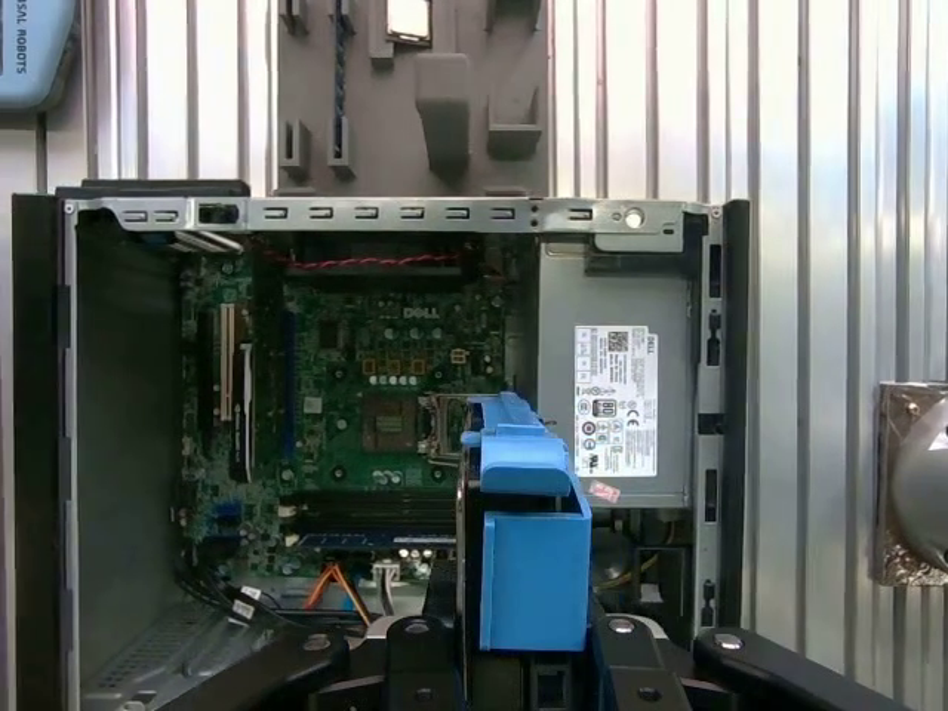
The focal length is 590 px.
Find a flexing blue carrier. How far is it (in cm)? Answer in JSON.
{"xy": [535, 573], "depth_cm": 11.3}
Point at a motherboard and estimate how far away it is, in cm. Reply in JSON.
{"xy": [328, 393], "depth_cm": 44.2}
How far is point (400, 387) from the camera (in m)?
0.441
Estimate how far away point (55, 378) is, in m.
0.286
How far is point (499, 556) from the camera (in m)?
0.113
